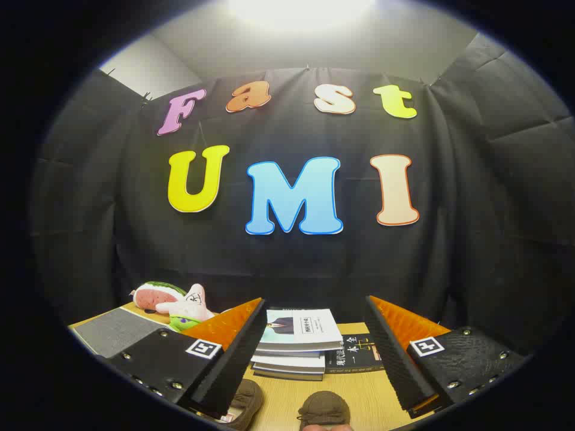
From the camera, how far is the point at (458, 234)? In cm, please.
Approximately 54.8 centimetres.
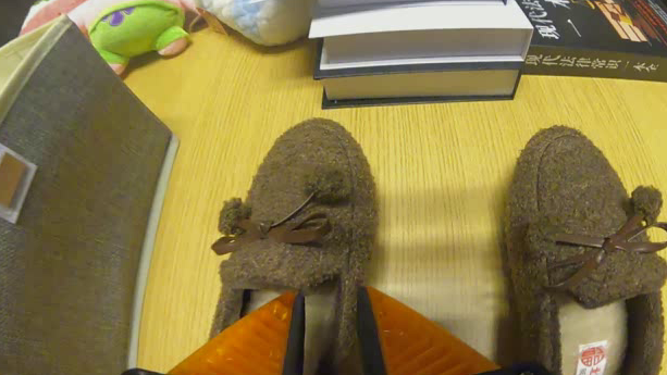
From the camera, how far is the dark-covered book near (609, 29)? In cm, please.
Approximately 24.5 centimetres.
